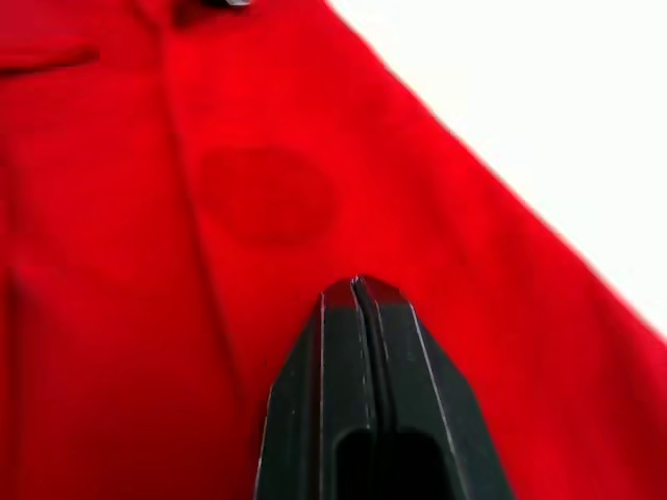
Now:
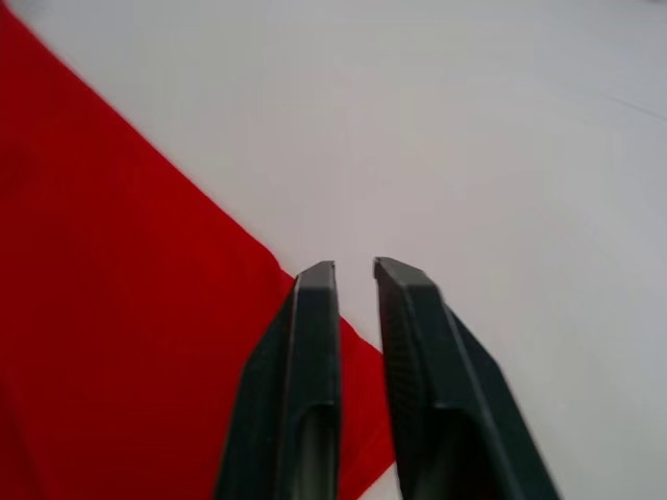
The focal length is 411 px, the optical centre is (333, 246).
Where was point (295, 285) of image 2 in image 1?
on the gripper
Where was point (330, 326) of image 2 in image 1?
on the gripper
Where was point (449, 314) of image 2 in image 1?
on the gripper
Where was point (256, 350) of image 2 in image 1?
on the gripper
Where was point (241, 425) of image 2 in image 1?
on the gripper
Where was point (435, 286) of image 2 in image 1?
on the gripper
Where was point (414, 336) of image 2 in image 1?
on the gripper
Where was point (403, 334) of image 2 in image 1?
on the gripper
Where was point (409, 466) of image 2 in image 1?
on the gripper
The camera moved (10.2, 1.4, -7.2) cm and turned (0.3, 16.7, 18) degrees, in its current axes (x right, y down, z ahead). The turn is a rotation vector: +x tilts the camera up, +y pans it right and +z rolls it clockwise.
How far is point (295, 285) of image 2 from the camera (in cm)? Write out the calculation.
In image 1: it moves with the camera, so can't triangulate
Estimated depth ≈ 7.9 cm
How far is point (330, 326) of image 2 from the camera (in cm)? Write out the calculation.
In image 1: it moves with the camera, so can't triangulate
Estimated depth ≈ 6.7 cm
